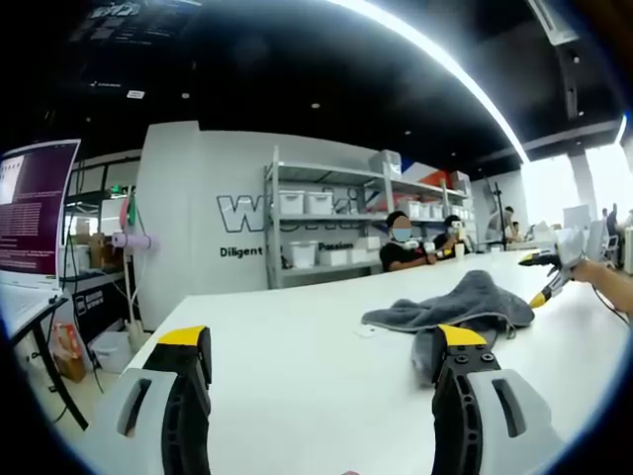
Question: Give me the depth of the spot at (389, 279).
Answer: 0.98 m

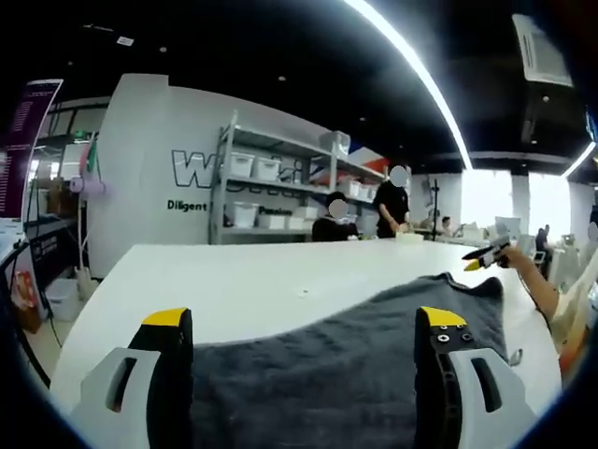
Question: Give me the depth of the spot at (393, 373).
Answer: 0.16 m

